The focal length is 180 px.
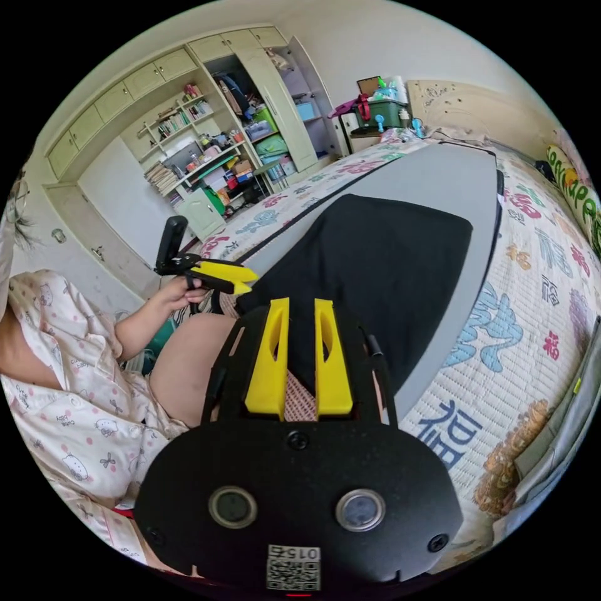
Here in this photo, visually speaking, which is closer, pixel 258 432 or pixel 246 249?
pixel 258 432

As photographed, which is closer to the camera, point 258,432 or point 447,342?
point 258,432

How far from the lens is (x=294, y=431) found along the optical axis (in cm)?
4.7

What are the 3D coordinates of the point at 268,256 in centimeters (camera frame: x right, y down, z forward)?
(-8.9, -13.3, 46.1)

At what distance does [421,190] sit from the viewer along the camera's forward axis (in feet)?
1.263

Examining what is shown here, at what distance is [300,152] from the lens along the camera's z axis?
2.023 meters

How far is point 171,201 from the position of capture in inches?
68.43

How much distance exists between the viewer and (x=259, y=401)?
0.199 feet

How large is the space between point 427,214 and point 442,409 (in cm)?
35.8

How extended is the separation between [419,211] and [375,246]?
14.9 centimetres

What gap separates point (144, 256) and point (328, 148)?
354.4cm

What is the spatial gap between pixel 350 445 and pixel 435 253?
319 mm

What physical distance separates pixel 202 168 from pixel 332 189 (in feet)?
7.281

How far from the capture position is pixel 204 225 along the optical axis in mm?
2108

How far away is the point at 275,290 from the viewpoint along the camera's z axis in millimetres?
345

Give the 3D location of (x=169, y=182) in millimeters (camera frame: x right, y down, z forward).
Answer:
(-1632, -1521, 1501)

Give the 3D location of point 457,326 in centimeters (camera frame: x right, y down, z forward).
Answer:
(21.9, 2.9, 18.7)

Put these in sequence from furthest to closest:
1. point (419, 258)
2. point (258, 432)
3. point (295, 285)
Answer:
point (295, 285), point (419, 258), point (258, 432)

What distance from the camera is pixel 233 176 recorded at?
2076 millimetres

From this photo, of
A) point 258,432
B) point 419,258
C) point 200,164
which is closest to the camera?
point 258,432

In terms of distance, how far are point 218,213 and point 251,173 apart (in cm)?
72.9

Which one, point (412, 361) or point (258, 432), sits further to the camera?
point (412, 361)

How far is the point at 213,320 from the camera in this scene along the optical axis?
26.9 centimetres
